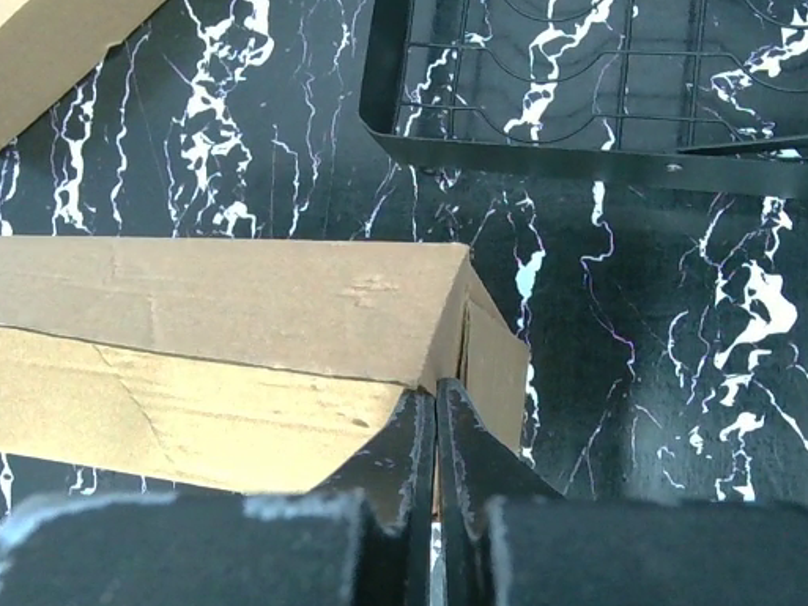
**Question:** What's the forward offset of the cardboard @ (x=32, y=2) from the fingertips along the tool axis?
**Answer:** I'd say 30.5 cm.

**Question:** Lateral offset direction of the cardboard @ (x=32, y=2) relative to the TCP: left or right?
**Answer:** My answer: left.

